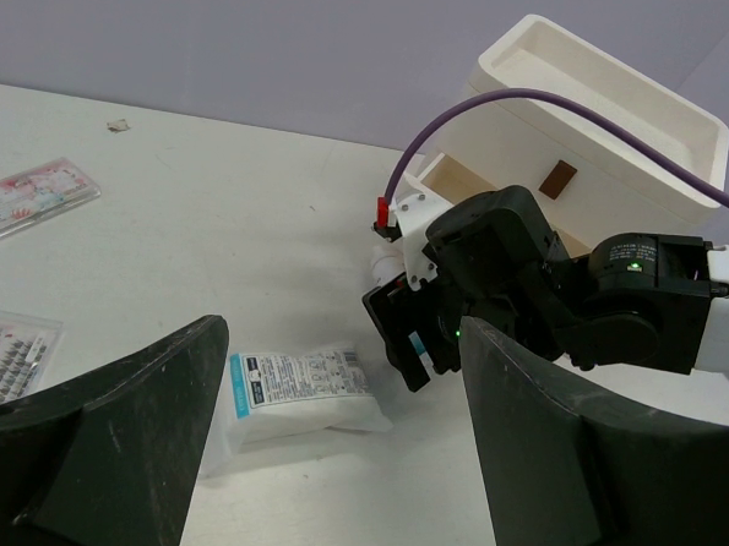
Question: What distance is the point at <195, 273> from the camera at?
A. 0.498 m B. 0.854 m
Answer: A.

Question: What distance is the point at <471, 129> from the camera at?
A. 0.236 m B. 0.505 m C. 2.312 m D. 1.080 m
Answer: B.

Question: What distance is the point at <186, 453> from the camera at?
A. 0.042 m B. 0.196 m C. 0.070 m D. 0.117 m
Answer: D.

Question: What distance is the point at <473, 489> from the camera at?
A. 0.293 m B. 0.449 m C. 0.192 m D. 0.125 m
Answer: B.

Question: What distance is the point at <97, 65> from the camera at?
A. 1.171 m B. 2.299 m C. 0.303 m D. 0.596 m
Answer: D.

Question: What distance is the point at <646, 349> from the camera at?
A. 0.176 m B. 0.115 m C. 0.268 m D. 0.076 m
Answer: C.

